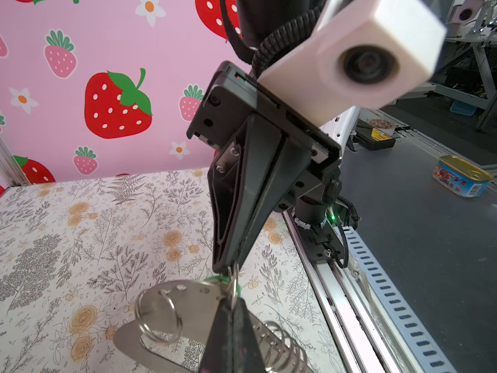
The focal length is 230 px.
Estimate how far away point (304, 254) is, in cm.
43.1
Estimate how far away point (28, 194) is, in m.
0.605
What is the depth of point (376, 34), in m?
0.076
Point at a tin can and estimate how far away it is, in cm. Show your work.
Pixel: (465, 179)
Edges: (453, 191), (469, 162)
Apparent size = √((469 − 453)² + (191 − 162)²) = 33 px
Real size ≈ 7.4 cm
Depth = focal length × real size / apparent size = 230 × 7.4 / 33 = 51.6 cm
